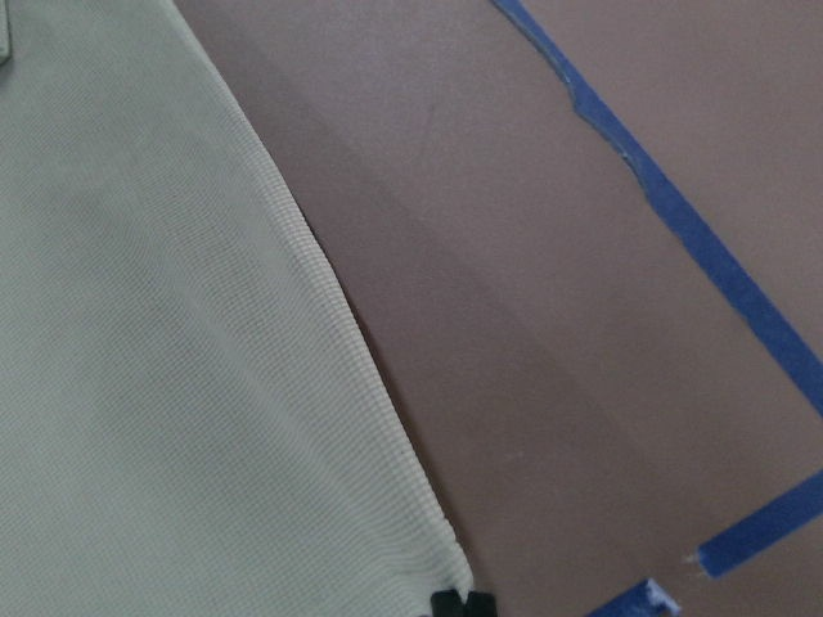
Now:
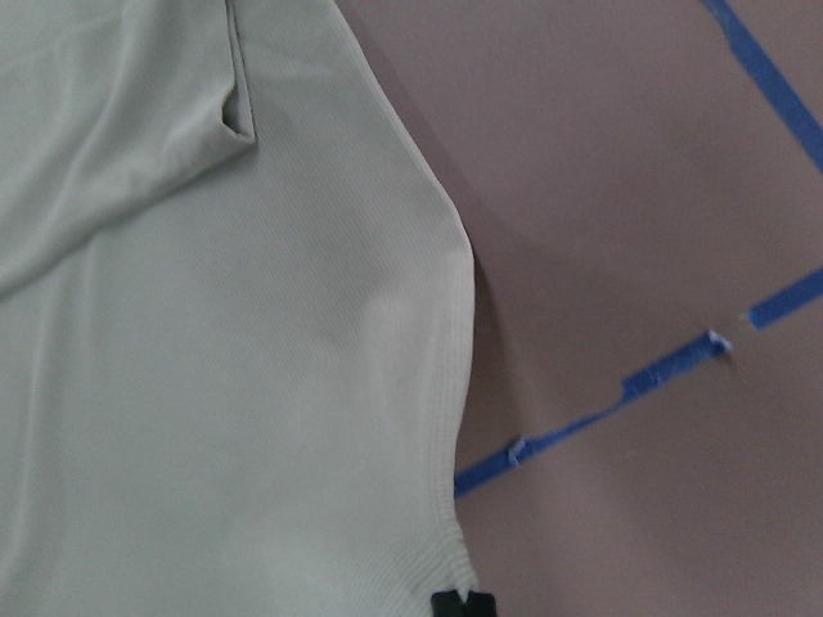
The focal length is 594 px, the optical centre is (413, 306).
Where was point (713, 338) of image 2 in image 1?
[653, 593]
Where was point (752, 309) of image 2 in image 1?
[702, 547]
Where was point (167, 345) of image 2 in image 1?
out of view
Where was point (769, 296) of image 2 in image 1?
[723, 529]
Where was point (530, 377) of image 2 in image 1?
out of view
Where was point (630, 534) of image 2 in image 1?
out of view
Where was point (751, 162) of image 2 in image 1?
[685, 344]
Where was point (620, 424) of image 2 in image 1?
out of view
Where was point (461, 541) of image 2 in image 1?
out of view
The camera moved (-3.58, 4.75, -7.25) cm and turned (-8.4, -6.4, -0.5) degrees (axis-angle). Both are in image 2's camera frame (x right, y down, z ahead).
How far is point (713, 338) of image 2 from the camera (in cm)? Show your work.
Match in image 1: (653, 593)
Lens distortion: small
With the camera's turn undone = (653, 593) rotated by (8.4, 6.4, 0.5) degrees = (715, 506)
Disparity in y = 506 − 338 = 168 px
Pixels from centre = 506 − 306 = 200 px
Depth = (focal length × move down − pixels from centre × move ahead) ÷ disparity = (594 × 4.75 − 200 × (-7.25)) ÷ 168 = (2821.5 − (-1450)) ÷ 168 = 4271.5 ÷ 168 = 25.4 cm
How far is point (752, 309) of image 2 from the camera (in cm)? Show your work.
Match in image 1: (702, 547)
Lens distortion: small
With the camera's turn undone = (702, 547) rotated by (8.4, 6.4, 0.5) degrees = (770, 465)
Disparity in y = 465 − 309 = 156 px
Pixels from centre = 465 − 306 = 159 px
Depth = (focal length × move down − pixels from centre × move ahead) ÷ disparity = (594 × 4.75 − 159 × (-7.25)) ÷ 156 = (2821.5 − (-1152.75)) ÷ 156 = 3974.25 ÷ 156 = 25.5 cm
